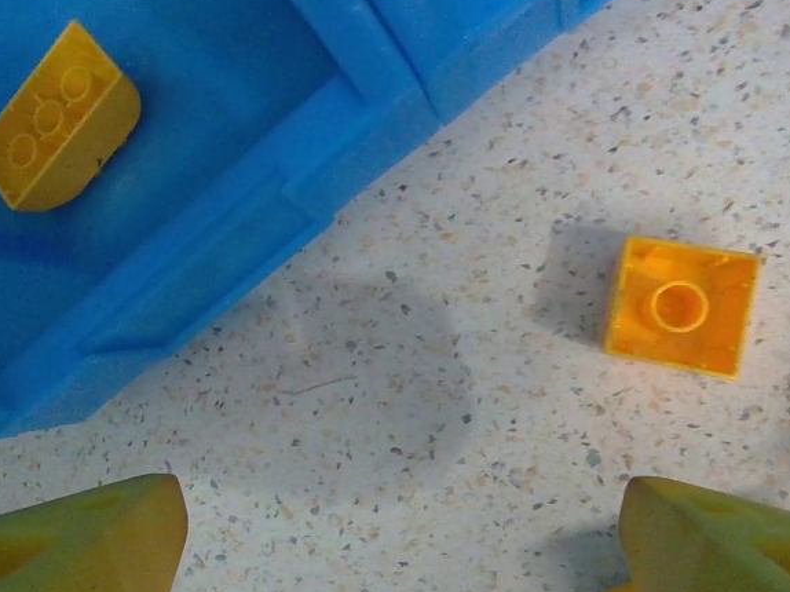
Q: The blue tray at pixel (x=280, y=95) or the orange-yellow square brick at pixel (x=681, y=299) — which is the hand nearer to?
A: orange-yellow square brick
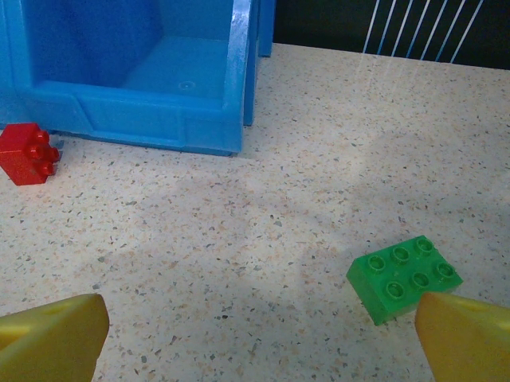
Q: The green lego at pixel (x=390, y=278) or the red lego at pixel (x=27, y=154) — which is the hand nearer to?
A: green lego
